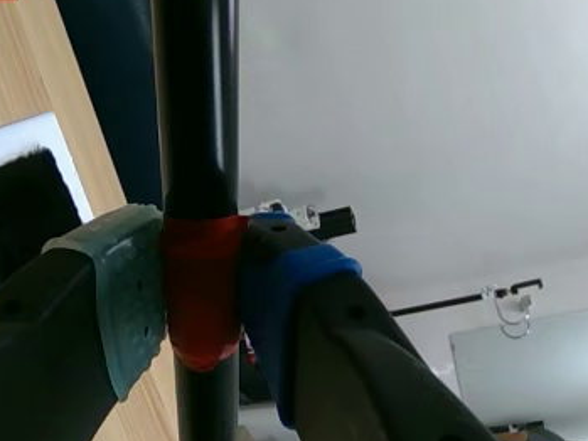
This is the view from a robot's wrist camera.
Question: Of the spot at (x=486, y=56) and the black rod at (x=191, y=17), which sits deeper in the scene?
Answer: The spot at (x=486, y=56).

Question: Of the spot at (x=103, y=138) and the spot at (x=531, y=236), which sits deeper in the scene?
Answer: The spot at (x=531, y=236).

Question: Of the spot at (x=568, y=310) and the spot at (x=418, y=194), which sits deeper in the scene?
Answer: The spot at (x=568, y=310).

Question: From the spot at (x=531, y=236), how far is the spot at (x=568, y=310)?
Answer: 0.41 m.

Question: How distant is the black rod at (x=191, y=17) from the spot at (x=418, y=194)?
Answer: 1.98 m.

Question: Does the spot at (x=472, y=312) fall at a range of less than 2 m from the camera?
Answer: No.

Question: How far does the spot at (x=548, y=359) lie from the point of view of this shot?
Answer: 2.53 m.

